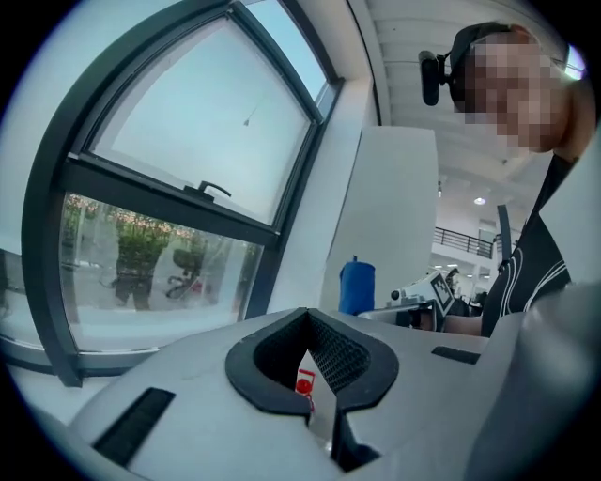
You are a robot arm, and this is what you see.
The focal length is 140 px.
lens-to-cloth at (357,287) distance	17 cm
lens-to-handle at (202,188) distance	43 cm
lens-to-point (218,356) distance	5 cm
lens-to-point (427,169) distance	51 cm
